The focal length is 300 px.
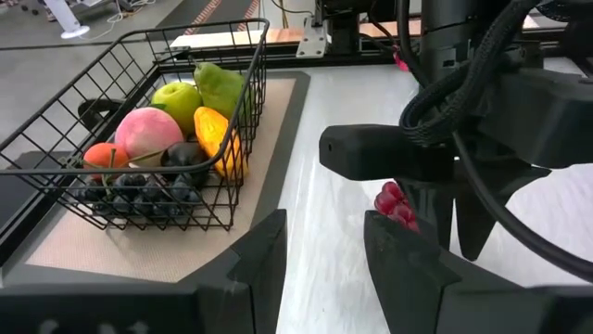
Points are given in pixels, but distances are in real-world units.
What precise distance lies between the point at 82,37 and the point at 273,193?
12.004 feet

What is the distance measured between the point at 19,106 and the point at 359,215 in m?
2.918

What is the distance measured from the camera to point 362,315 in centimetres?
25.4

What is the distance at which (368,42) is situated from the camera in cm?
53.1

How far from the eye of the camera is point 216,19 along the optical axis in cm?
287.5

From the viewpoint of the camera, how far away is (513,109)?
5.78 inches

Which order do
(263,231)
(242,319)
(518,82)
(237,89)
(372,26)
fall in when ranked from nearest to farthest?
(242,319) < (263,231) < (518,82) < (237,89) < (372,26)

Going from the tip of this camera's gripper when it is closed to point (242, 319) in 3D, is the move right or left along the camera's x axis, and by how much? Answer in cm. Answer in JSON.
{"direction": "left", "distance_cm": 2.0}

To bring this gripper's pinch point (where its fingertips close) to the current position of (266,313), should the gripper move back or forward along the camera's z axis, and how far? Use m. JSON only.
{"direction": "back", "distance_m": 0.037}

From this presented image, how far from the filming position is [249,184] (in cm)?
36.9

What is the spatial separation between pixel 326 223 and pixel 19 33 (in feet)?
14.884

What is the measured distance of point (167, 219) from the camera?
1.121 feet

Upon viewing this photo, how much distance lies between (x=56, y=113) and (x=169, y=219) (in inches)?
93.22

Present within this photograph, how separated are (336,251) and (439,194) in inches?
5.39

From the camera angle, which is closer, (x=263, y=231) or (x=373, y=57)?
(x=263, y=231)

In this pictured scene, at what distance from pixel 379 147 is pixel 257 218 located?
20.5cm

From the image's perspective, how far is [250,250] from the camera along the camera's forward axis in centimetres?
7.3

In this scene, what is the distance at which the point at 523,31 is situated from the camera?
50.1 cm

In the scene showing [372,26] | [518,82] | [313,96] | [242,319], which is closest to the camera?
[242,319]

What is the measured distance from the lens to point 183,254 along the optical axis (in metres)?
0.314

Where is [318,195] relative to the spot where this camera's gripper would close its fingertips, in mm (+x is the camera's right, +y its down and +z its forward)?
(12, 10, 236)

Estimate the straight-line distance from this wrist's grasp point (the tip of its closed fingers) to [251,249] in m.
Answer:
0.042

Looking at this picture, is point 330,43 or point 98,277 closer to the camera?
point 98,277

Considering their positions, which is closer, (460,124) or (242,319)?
(242,319)

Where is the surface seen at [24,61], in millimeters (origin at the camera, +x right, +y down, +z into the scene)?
(-2544, -1001, 2752)

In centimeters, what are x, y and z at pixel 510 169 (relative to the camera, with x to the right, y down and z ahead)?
(13.3, 0.0, 18.7)

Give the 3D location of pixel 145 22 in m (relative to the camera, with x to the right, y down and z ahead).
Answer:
(-1.557, -1.493, 3.019)
